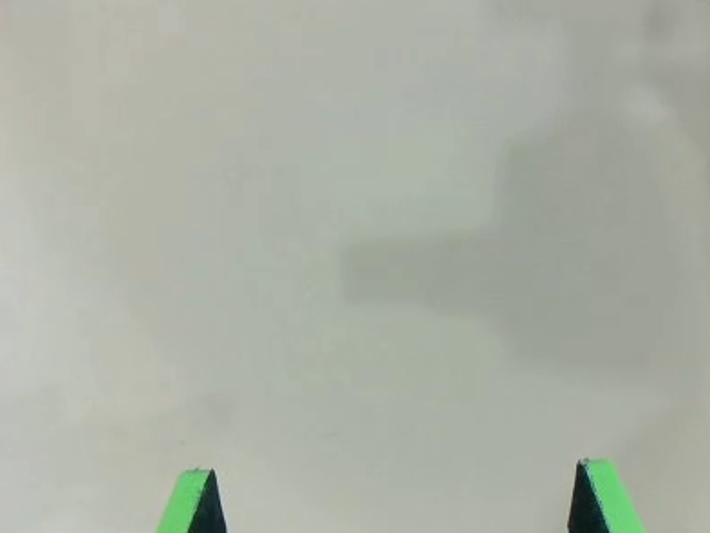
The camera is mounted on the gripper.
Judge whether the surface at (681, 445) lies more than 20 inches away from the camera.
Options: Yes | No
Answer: No
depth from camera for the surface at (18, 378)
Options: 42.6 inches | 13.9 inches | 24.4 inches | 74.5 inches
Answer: 13.9 inches
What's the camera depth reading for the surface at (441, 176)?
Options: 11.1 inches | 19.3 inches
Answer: 11.1 inches
